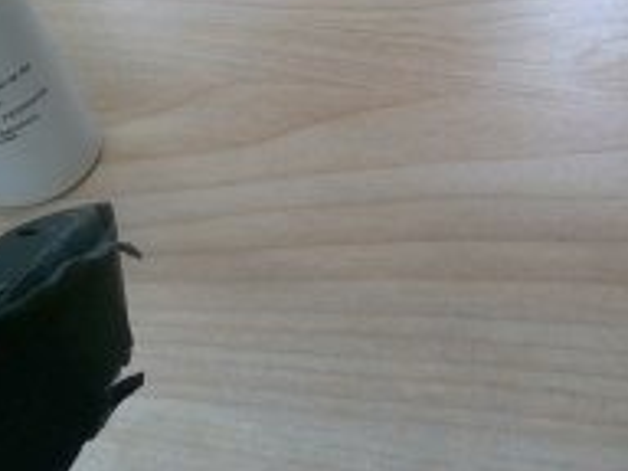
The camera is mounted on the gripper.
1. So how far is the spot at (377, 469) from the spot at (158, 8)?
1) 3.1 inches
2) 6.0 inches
2)
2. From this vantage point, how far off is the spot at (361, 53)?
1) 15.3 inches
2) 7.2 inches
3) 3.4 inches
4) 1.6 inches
2)
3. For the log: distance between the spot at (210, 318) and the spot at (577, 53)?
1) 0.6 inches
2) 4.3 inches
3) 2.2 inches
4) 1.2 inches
2)
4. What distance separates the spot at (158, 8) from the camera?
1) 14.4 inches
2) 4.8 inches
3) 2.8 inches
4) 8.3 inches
4)
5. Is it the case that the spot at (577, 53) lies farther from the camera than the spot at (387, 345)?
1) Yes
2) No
1)
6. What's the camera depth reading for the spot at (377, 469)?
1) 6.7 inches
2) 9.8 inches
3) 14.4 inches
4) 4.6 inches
4)
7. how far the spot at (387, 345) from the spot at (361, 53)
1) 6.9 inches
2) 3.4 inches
2)
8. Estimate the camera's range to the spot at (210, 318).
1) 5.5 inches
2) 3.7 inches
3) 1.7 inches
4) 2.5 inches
1)
